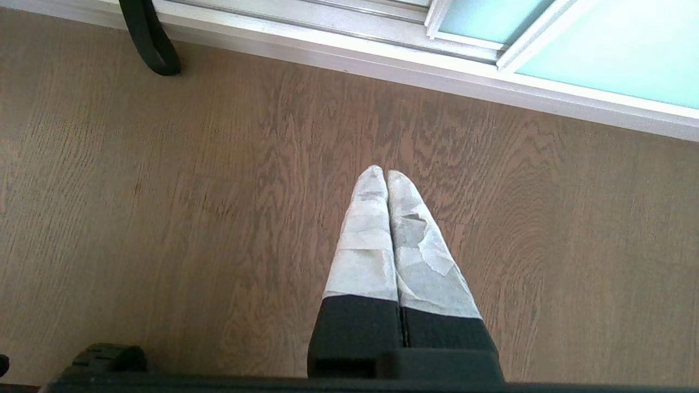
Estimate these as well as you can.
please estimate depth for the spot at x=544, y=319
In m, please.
About 0.628 m.
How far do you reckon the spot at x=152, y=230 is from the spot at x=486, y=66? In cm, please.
About 62.3 cm.
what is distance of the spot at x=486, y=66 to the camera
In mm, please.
About 559 mm.
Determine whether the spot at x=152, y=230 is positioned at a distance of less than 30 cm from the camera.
Nope.
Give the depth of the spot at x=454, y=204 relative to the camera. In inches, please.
About 24.7 in.
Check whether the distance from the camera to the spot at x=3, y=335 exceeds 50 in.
Nope.
